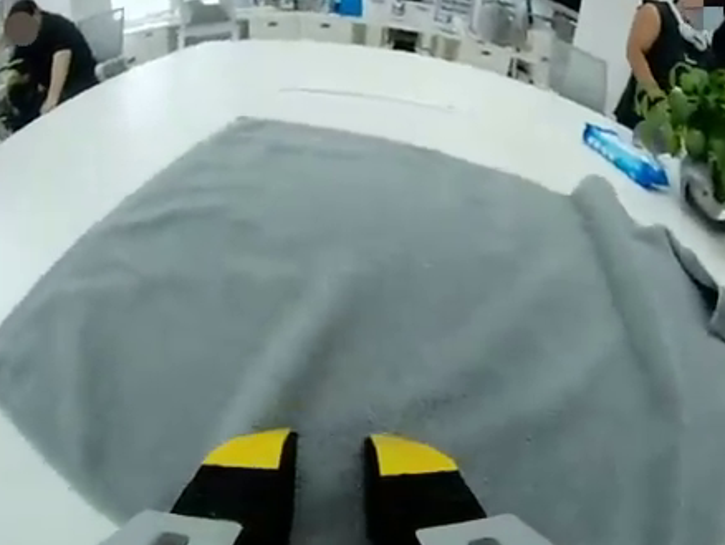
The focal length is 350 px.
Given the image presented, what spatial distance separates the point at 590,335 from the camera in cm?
17.2

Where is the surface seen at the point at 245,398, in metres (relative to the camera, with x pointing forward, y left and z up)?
(0.127, 0.046, -0.050)

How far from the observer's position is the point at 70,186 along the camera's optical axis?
0.22m

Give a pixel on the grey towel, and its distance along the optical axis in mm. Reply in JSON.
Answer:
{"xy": [361, 335], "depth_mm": 158}

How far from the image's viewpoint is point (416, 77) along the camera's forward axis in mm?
597

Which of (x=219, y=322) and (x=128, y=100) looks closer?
(x=219, y=322)

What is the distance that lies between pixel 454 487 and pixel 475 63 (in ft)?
9.06

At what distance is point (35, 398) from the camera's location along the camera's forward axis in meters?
0.10

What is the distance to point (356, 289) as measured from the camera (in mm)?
179

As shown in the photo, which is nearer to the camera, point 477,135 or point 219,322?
point 219,322

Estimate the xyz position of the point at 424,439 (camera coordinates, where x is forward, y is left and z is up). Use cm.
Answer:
(12.5, -2.6, -6.5)

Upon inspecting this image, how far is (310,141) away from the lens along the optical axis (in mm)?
303

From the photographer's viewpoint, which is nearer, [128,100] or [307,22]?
[128,100]

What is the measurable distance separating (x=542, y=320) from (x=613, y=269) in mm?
102

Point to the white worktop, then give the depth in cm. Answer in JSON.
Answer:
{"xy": [28, 219], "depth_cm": 18.6}

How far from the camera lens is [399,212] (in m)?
0.23

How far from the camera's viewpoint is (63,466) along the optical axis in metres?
0.09

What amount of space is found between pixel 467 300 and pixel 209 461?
0.15 metres

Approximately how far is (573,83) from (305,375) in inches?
94.13
